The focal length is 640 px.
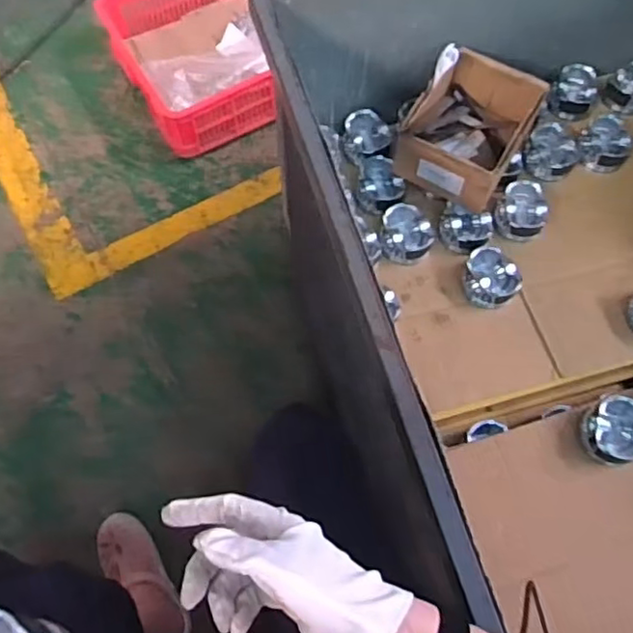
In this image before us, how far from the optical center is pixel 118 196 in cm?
143.1

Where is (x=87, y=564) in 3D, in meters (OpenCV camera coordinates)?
(-0.408, 0.441, 1.145)

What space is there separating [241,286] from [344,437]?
0.49 metres

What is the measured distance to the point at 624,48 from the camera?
1.03 m

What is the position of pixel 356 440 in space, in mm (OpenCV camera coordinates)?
(51, 158, 822)

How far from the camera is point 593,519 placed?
809mm

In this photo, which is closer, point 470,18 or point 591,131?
point 470,18

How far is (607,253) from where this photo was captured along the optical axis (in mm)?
941

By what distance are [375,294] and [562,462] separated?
0.39 metres

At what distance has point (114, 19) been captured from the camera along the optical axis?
59.20 inches

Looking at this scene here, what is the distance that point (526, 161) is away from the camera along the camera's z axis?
103.4 cm

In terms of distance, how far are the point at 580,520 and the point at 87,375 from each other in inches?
34.99

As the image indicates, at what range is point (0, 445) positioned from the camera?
3.851 ft

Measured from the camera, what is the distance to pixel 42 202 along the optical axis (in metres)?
1.42

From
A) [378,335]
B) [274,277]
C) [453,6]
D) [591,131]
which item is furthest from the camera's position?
[274,277]

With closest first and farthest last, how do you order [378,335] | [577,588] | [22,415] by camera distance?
1. [378,335]
2. [577,588]
3. [22,415]

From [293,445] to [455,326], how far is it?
31.9 cm

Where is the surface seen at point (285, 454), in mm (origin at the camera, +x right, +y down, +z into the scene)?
(-36, 158, 741)

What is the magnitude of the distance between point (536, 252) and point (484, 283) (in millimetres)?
167

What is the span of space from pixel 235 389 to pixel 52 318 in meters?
0.40

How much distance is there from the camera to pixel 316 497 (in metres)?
0.74

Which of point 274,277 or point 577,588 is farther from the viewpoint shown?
point 274,277

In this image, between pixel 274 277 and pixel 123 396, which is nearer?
pixel 123 396
